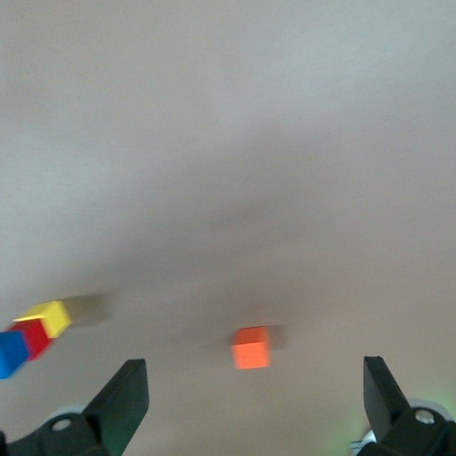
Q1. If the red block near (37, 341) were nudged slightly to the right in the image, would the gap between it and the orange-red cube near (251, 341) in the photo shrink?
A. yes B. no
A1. A. yes

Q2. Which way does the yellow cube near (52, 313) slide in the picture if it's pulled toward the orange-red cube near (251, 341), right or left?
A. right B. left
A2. A. right

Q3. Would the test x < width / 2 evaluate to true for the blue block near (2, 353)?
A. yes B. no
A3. A. yes

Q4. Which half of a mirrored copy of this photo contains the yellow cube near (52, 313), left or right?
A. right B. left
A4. A. right

